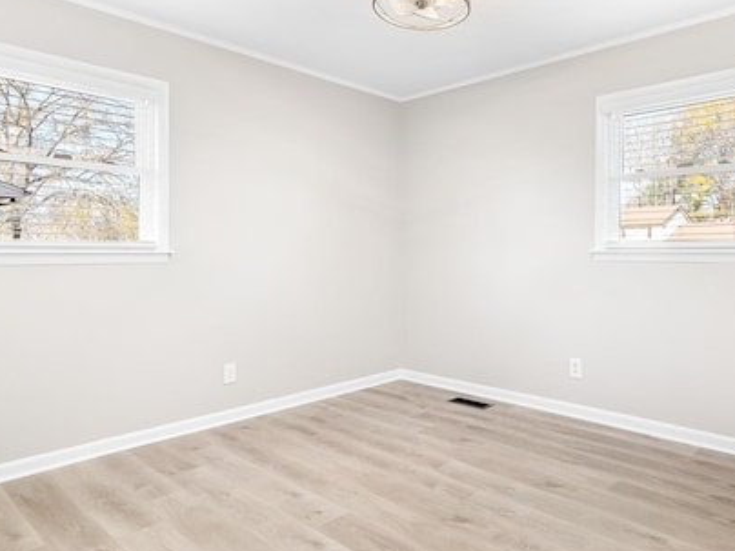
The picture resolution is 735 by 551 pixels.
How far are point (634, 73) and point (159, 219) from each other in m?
3.26

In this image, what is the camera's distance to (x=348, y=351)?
484cm

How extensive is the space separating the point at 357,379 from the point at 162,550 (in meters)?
2.59

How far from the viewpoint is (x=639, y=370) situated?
11.5 ft

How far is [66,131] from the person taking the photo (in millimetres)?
3437

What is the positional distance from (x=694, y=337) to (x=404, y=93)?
10.5 feet

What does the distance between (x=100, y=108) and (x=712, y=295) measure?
153 inches

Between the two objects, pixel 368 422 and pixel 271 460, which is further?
pixel 368 422

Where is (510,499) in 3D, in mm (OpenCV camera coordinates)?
(707, 1089, 2679)

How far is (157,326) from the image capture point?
3776 millimetres

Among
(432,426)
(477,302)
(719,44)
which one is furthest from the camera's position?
(477,302)

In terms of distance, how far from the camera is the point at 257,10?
3.40 m

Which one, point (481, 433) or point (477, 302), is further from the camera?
point (477, 302)

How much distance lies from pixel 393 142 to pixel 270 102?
131 cm

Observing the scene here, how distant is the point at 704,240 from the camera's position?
3185 mm

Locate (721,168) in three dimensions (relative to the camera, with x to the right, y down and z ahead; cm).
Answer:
(214, -65, 307)

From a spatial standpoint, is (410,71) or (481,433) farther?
(410,71)

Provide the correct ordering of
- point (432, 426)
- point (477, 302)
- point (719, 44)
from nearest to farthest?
point (719, 44) → point (432, 426) → point (477, 302)

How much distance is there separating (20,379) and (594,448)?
3.26 metres

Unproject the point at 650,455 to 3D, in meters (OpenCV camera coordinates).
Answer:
(1.66, 1.06, 3.10)

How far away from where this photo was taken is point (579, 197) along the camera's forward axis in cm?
381

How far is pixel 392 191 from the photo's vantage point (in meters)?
5.13

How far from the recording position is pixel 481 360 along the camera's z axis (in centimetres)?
454
